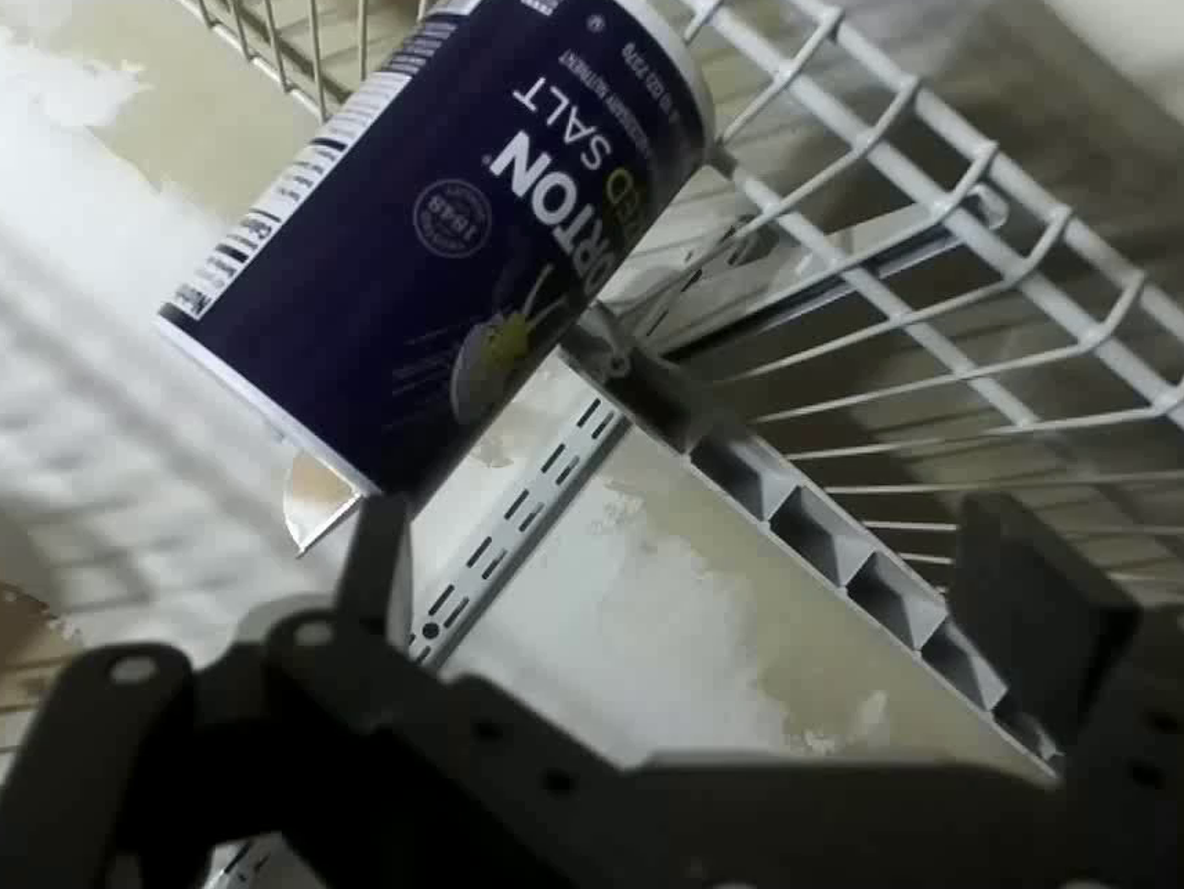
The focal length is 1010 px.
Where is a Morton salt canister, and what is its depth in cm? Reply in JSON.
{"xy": [377, 306], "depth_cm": 23.0}
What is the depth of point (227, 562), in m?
0.530
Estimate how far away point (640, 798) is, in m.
0.080
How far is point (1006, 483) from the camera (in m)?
0.344
